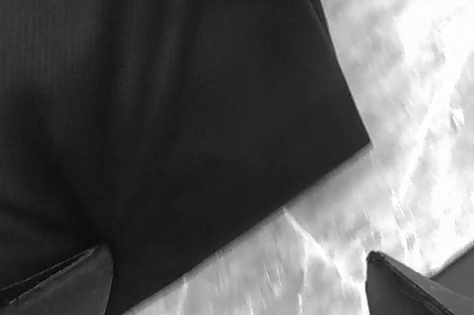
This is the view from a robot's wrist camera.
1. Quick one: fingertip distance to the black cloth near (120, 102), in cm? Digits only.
6.2
